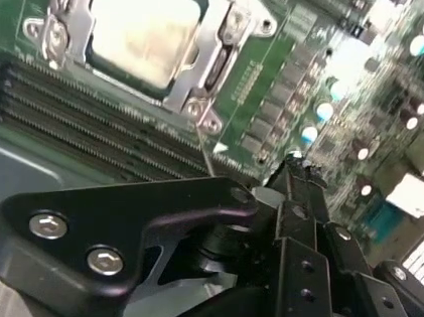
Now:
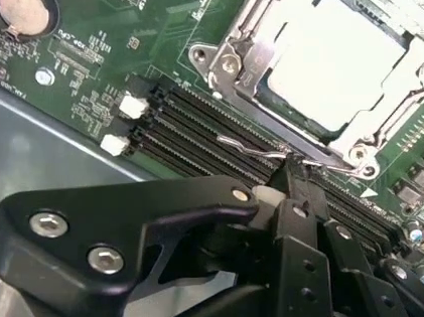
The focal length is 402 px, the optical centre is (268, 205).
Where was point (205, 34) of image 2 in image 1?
[34, 10]
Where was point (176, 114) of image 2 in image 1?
[25, 86]
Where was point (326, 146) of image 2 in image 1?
[162, 104]
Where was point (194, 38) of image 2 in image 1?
[25, 15]
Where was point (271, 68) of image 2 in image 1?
[92, 34]
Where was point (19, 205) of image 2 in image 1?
on the gripper
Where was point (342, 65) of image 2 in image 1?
[154, 25]
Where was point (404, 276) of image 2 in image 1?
on the gripper
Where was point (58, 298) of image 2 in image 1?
on the gripper
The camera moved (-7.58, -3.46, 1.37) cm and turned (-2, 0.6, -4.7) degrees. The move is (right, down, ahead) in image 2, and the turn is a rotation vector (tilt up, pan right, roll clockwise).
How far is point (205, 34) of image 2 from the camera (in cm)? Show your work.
In image 1: (34, 10)
Lens distortion: too large to triangulate
Depth ~ 16.3 cm
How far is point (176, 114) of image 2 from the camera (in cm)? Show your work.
In image 1: (25, 86)
Lens distortion: small
Corrected for the turn = (25, 86) rotated by (2, -0.6, 4.7) degrees = (28, 50)
Shift in x = 28 - 176 = -148 px
Pixels from centre = 28 - 268 = -240 px
Depth = (focal length * move right - pixels from centre * move ahead) / shift = (402 * (-7.58) - (-240) * 1.37) / (-148) = (-3047.16 - (-328.8)) / (-148) = -2718.36 / (-148) = 18.4 cm
